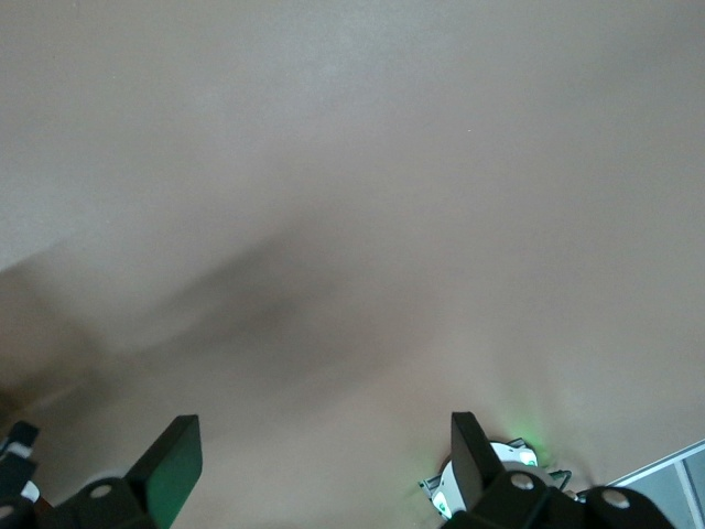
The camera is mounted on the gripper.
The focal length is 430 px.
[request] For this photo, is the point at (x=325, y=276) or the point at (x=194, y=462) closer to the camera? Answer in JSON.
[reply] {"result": "point at (x=194, y=462)"}
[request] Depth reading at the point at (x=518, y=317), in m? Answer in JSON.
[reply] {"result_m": 0.629}
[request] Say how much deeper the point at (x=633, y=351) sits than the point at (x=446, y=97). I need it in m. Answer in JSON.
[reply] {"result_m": 0.161}
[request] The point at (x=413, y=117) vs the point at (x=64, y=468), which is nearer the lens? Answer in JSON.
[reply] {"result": "point at (x=413, y=117)"}
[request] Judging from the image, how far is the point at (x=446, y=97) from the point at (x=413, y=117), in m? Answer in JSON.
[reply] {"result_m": 0.046}
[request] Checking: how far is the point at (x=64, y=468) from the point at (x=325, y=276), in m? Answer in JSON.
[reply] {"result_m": 0.497}
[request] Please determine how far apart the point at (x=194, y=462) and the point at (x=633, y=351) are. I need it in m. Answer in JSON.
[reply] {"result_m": 0.730}
